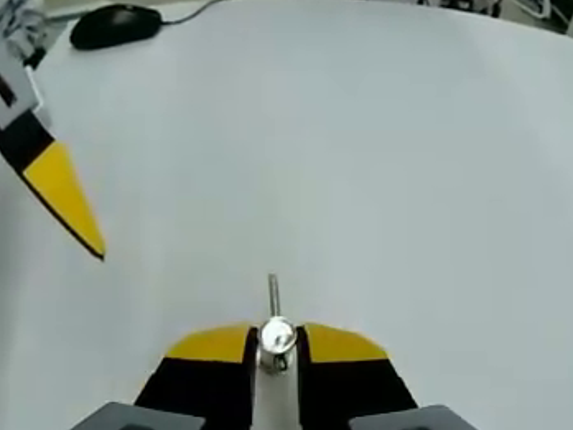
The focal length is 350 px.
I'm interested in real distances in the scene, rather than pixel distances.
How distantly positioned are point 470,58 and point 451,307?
0.298 m

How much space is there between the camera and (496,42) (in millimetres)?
369

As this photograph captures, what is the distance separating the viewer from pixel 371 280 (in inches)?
7.69

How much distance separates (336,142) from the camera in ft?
0.820

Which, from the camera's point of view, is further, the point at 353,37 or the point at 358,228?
the point at 353,37

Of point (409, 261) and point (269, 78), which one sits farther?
point (269, 78)

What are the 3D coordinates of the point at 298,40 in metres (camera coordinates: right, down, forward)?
(0.014, -0.177, 0.325)

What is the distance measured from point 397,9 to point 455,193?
0.987 ft

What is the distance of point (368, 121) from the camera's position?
0.869 feet

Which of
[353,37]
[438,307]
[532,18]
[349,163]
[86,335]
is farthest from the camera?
[532,18]

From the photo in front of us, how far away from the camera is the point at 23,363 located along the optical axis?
14.9 cm

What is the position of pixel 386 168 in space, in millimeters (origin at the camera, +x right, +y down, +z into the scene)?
(71, -32, 239)

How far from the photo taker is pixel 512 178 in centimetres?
24.2

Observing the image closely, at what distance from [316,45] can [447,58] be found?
0.486 ft

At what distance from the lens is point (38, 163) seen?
0.363 feet

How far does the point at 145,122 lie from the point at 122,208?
80 mm

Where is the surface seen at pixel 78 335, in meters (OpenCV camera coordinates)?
(-0.115, 0.072, 0.165)

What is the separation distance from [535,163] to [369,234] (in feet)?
0.607

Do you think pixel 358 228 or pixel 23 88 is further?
pixel 358 228

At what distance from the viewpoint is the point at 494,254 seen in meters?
0.207

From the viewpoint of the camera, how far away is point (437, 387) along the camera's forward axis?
162 millimetres

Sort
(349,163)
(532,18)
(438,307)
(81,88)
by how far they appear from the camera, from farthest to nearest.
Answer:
(532,18), (81,88), (349,163), (438,307)

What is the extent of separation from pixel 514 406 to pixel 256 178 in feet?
0.737
